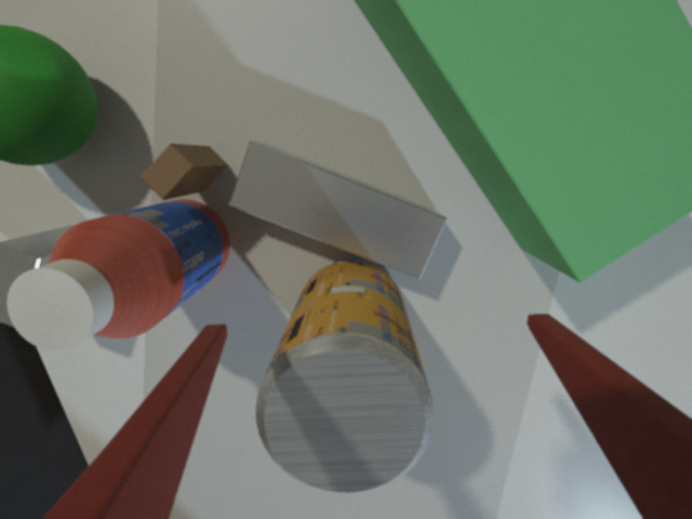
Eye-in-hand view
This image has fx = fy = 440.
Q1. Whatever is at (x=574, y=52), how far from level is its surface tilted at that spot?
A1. 0°

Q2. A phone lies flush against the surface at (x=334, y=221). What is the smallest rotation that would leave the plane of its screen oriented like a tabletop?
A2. 0°

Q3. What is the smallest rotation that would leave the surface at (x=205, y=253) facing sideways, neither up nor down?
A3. 0°

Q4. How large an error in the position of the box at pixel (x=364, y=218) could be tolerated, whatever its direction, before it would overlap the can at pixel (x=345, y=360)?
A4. 8 mm

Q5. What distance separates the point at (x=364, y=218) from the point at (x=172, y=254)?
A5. 96 mm

